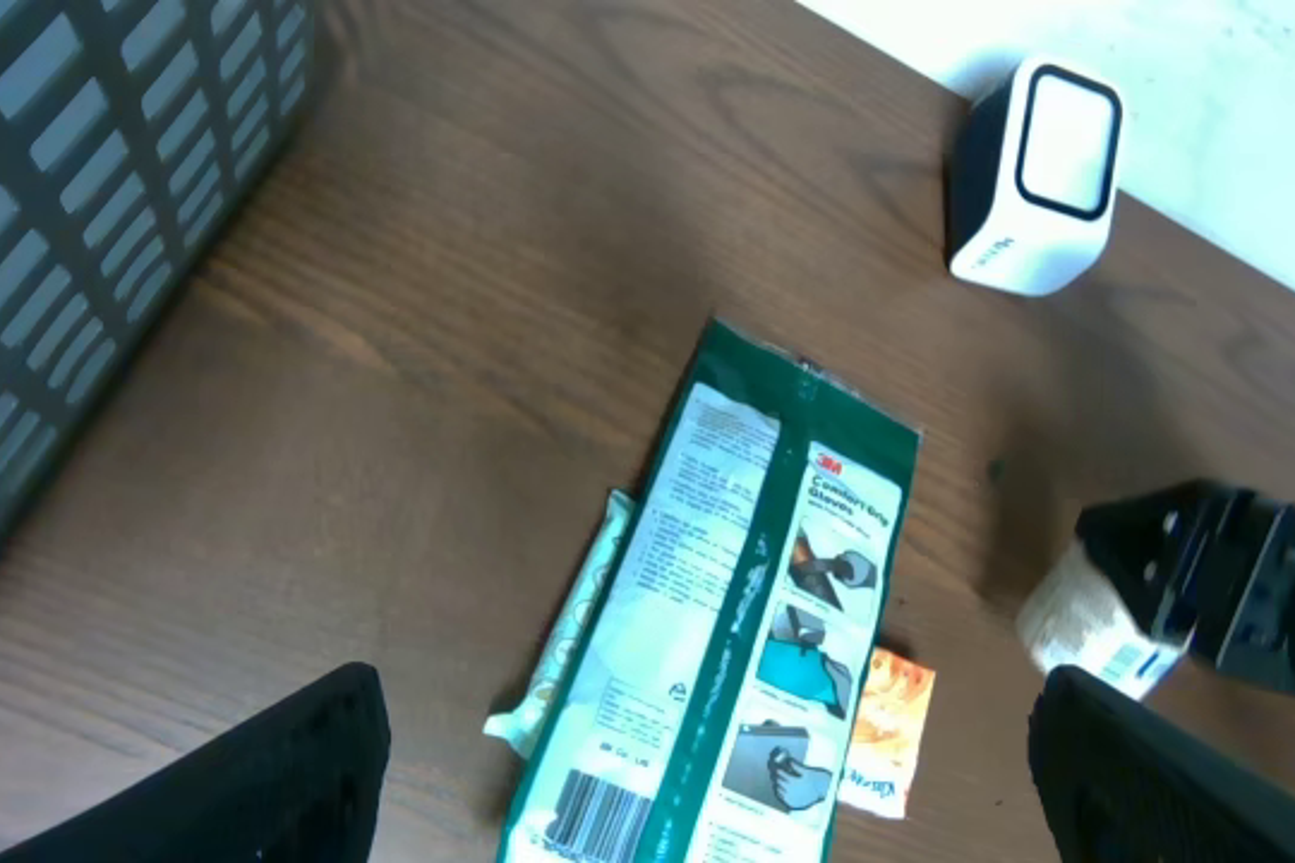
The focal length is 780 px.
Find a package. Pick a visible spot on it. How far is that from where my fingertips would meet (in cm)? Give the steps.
Where the fingertips would meet: pixel (695, 708), depth ≈ 9.5 cm
Package: pixel (684, 768), depth ≈ 32.5 cm
Forward = object depth - fingertip depth = 32.5 - 9.5 = 23.0 cm
Right of the fingertips ≈ -0.7 cm
Down from the fingertips ≈ 10.7 cm
Straight-line distance = √(forward² + right² + down²) = √(23.0² + (-0.7)² + 10.7²) = 25.4 cm
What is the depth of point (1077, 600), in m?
0.360
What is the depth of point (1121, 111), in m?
0.480
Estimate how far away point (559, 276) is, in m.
0.414
